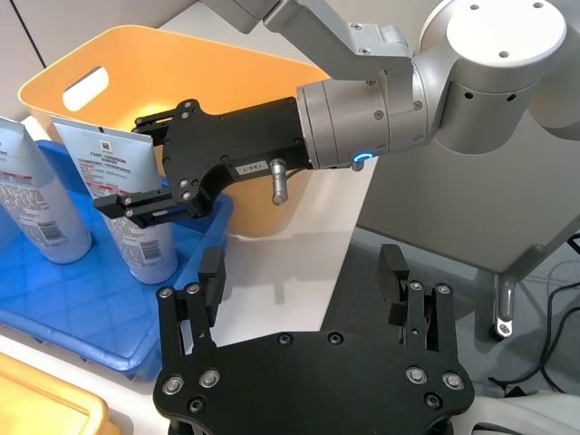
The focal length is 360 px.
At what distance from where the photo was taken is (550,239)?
1.019 meters

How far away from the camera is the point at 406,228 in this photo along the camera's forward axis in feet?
3.854

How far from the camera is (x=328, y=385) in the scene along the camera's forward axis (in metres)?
0.106

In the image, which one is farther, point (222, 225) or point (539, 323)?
point (539, 323)

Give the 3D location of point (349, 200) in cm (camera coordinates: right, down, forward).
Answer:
(7.8, -2.2, 46.4)

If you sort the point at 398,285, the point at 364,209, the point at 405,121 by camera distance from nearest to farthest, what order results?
the point at 398,285 < the point at 405,121 < the point at 364,209

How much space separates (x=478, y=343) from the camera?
1.117 m

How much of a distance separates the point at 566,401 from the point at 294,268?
2.178 feet

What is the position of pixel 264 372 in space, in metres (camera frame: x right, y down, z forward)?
(-0.008, 0.048, 0.110)

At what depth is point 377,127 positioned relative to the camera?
207 millimetres

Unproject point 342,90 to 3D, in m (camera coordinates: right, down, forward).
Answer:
(0.031, -0.075, 0.209)

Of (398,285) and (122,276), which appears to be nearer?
(398,285)

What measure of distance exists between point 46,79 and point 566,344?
152.1cm

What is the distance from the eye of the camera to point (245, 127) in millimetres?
232

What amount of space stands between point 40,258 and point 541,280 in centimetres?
154.3

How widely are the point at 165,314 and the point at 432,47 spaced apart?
202 millimetres

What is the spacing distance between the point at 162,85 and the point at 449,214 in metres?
0.885

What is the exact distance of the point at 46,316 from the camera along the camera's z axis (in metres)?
0.334

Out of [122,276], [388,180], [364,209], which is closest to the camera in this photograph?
[122,276]

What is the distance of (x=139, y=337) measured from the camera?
1.080ft

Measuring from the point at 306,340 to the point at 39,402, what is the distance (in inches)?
11.54

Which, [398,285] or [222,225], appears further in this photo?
[222,225]

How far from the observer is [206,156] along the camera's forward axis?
0.228 meters
